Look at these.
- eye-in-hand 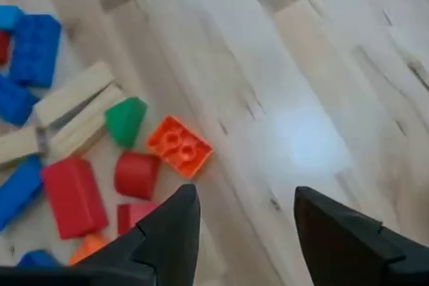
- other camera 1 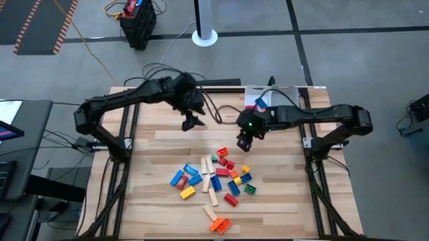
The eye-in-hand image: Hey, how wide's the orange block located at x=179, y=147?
Around 32mm across.
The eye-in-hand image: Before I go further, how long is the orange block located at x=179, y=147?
Roughly 49mm.
